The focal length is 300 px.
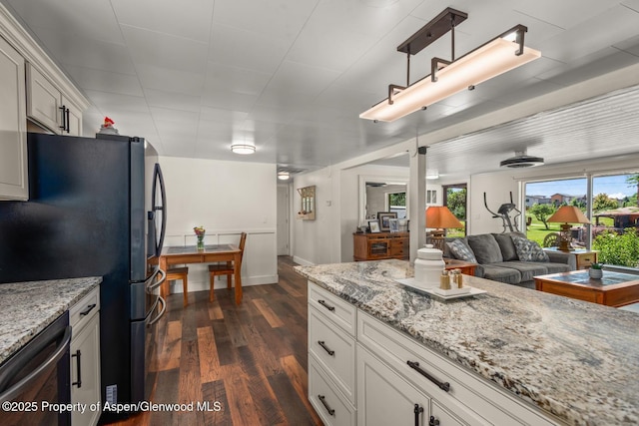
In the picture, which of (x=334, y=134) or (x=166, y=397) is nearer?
(x=166, y=397)

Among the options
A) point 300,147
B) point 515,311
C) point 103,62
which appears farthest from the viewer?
point 300,147

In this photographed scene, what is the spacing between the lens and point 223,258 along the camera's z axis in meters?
4.27

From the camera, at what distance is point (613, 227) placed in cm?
537

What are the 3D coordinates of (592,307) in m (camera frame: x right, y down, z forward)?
(1.24, 0.43, 1.36)

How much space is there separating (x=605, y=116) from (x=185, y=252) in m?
5.08

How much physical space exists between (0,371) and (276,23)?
1.73 meters

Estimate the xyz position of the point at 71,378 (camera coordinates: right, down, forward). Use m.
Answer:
(-1.18, 0.79, 1.43)

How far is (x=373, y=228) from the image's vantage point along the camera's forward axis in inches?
242

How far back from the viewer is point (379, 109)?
1.74 m

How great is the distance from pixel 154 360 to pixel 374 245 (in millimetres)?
4199

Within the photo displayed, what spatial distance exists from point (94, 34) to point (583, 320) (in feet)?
8.67

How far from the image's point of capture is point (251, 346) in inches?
115

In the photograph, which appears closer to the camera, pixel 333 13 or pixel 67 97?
pixel 333 13

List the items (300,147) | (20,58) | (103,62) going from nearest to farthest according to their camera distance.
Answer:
(20,58)
(103,62)
(300,147)

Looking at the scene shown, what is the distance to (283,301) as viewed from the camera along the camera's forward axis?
4.37 metres

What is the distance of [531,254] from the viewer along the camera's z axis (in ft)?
16.1

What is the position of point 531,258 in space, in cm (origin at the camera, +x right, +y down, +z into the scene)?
(345, 75, 489)

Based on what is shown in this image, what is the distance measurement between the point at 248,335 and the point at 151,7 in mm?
2880

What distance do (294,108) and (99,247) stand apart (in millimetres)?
1822

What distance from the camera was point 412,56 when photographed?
180 centimetres

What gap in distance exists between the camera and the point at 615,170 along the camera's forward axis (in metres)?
5.09

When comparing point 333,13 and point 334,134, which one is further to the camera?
point 334,134
